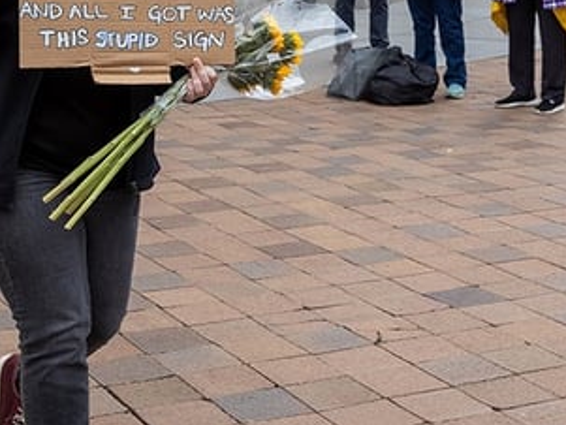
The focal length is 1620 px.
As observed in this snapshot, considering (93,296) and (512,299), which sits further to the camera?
(512,299)

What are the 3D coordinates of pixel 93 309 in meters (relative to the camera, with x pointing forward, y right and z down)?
(3.92, -0.46, 0.24)

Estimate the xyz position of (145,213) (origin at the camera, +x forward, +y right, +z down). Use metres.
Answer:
(7.72, -0.66, 0.00)

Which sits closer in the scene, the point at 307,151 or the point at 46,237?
the point at 46,237

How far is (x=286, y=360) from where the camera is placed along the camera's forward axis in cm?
551

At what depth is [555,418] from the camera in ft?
16.3

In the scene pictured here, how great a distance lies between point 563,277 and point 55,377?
11.2 feet

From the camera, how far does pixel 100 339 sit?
13.0 ft

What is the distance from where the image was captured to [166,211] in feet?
25.7

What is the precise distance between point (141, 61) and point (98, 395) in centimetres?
169

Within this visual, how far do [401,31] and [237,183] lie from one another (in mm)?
8589

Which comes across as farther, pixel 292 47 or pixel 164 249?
pixel 164 249

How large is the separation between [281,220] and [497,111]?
4.11 metres

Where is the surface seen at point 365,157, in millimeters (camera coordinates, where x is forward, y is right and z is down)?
(9418, 478, -322)

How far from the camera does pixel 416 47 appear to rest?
1268 cm

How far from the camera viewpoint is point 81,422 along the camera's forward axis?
3.76 m

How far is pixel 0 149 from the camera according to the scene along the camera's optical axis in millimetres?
3651

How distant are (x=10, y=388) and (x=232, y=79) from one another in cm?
100

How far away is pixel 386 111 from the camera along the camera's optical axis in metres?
11.3

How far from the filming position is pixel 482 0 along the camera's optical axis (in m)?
21.9

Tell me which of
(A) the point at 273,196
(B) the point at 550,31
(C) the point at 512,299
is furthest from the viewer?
(B) the point at 550,31

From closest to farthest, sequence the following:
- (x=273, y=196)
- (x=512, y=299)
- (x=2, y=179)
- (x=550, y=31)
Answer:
(x=2, y=179) → (x=512, y=299) → (x=273, y=196) → (x=550, y=31)

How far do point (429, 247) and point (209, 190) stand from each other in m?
1.60
